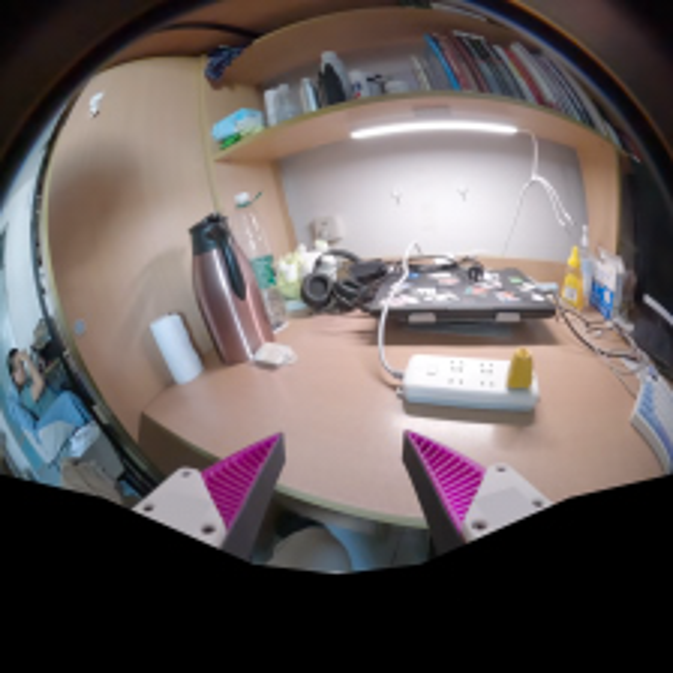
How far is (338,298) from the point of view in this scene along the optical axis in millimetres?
598

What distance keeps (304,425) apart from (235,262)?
26.8 centimetres

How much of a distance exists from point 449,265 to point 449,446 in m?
0.46

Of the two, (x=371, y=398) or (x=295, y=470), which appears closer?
(x=295, y=470)

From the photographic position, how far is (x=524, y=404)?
24.4cm

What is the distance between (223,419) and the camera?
34.3cm

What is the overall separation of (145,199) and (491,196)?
920 millimetres

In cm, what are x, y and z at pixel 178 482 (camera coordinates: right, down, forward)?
(-6.6, 6.1, 8.1)

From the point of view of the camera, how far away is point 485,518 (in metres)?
0.06

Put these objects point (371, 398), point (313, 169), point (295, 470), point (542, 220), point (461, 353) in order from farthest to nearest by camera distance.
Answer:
point (313, 169) → point (542, 220) → point (461, 353) → point (371, 398) → point (295, 470)

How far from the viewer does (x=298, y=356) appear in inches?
18.47

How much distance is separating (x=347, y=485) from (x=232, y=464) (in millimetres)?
159

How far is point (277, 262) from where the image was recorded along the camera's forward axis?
2.297ft

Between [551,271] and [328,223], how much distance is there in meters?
0.73

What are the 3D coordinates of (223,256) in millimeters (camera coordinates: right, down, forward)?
(-179, -125, 376)

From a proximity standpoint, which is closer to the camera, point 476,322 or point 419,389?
point 419,389

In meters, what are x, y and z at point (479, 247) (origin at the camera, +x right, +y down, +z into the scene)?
(0.460, -0.285, 0.728)

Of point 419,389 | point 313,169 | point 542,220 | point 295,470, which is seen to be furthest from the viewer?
point 313,169

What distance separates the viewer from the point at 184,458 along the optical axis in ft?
1.51

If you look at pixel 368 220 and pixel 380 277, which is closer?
pixel 380 277

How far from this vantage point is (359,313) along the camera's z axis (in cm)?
58.6

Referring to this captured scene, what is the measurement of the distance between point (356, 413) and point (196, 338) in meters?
0.40

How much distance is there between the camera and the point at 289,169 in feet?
2.65
